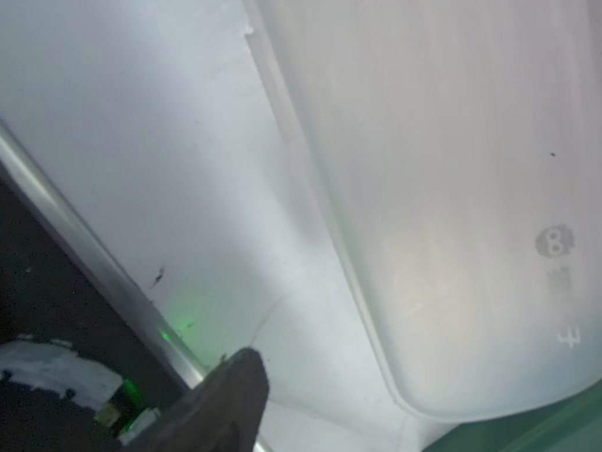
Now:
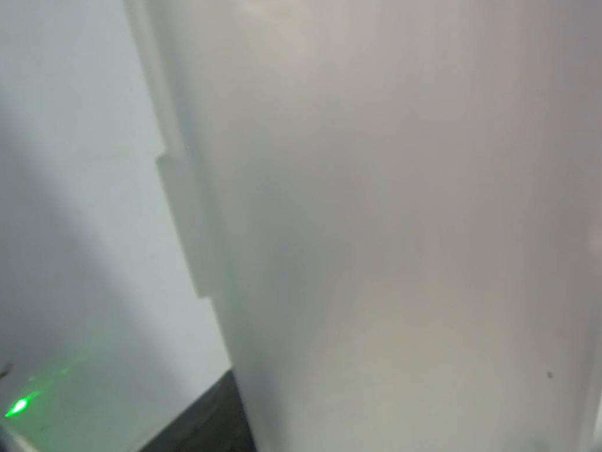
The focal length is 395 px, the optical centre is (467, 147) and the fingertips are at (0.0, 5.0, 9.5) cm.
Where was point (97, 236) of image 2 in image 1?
[211, 142]
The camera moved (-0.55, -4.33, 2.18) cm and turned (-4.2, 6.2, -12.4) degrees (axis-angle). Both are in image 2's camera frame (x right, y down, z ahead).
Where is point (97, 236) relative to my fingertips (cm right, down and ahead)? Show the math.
Same point in image 1: (211, 142)
Lens distortion: small
Without the rotation = (211, 142) rotated by (4.2, -6.2, 12.4) degrees = (154, 47)
Shift in y = 47 - 236 = -189 px
Pixels from centre = 47 - 147 = -100 px
Depth = (focal length * move down - pixels from centre * move ahead) / shift = (395 * (-4.33) - (-100) * 2.18) / (-189) = (-1710.35 - (-218)) / (-189) = -1492.35 / (-189) = 7.9 cm
Right of the camera = (x - centre x) * depth / focal length = (97 - 467) * 7.9 / 395 = -7.4 cm
Down from the camera = (y - centre y) * depth / focal length = (236 - 147) * 7.9 / 395 = 1.8 cm
From the fingertips = (right, down, depth) - fingertips = (-7.4, 1.8, 7.9) - (0.0, 5.0, 9.5) = (-7.4, -3.2, -1.6) cm
Is that point where the fingertips would close? no
